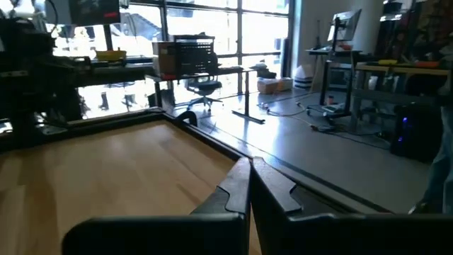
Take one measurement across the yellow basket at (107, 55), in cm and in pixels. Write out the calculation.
True size ~ 14.9 cm
Opposite edges: (96, 55), (125, 55)
Size in the image = 125 - 96 = 29 px
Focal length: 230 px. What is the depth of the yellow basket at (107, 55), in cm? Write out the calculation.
Depth = focal length * true size / size in the image = 230 * 14.9 / 29 = 118.2 cm
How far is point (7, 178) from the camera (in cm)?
44.3
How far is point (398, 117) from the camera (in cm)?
236.1
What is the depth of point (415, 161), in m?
2.24
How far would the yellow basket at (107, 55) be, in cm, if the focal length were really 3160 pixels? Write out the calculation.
Depth = focal length * true size / size in the image = 3160 * 14.9 / 29 = 1623.6 cm
